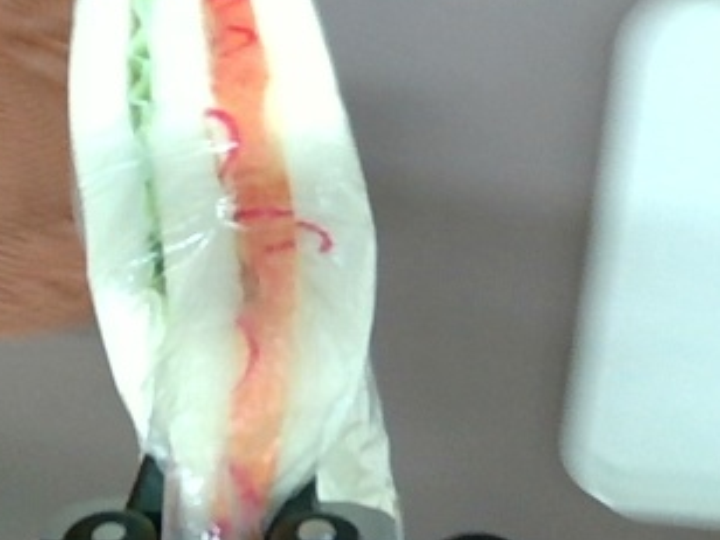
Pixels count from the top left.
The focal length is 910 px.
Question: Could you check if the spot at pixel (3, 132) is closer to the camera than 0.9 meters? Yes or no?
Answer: Yes

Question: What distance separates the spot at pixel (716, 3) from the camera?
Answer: 0.427 meters

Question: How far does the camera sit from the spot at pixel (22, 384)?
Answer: 0.494 meters

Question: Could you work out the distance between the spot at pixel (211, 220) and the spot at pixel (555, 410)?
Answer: 0.366 meters

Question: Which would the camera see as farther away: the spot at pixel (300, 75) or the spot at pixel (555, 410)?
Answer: The spot at pixel (555, 410)

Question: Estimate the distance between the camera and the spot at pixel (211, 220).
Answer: 0.156 meters

